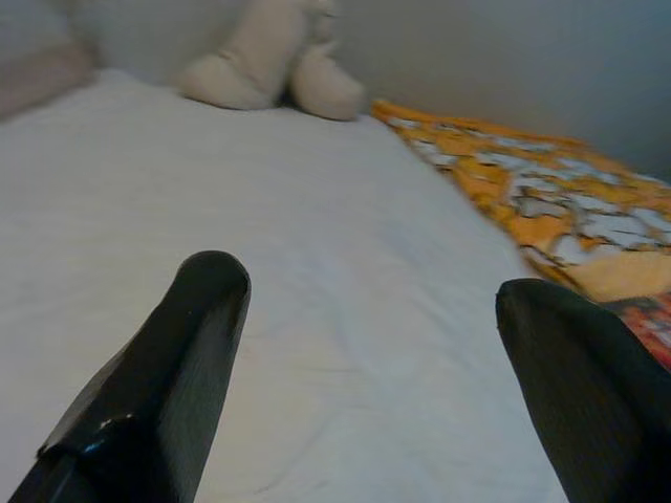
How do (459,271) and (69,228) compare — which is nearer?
(69,228)

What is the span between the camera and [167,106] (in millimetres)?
915

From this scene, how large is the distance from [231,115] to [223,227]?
50.1 centimetres

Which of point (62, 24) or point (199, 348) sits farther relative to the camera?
point (62, 24)

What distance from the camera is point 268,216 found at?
1.868 ft

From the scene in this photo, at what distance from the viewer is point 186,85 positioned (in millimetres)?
994

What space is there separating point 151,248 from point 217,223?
0.09 metres

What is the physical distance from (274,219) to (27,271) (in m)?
0.27

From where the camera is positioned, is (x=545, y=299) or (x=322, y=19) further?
(x=322, y=19)

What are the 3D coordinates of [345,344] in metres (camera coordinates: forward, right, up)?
(0.385, 0.005, -0.082)

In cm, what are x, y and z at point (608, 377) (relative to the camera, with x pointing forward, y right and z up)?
(6.6, 4.1, -1.9)

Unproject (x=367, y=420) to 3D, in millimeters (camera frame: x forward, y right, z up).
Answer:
(320, 20, -126)

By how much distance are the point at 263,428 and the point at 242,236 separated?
0.871ft

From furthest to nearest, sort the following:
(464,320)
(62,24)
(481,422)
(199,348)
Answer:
(62,24) > (464,320) > (481,422) > (199,348)

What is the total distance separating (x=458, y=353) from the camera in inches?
15.95

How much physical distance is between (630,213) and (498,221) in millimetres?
338

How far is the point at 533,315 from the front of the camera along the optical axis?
8.8 centimetres

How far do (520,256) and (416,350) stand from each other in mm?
300

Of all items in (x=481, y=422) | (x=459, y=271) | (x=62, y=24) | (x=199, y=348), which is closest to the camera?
(x=199, y=348)

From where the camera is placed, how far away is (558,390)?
0.259 ft

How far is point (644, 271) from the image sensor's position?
542 millimetres

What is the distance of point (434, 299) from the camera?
18.72 inches

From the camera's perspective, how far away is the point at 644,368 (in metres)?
0.07
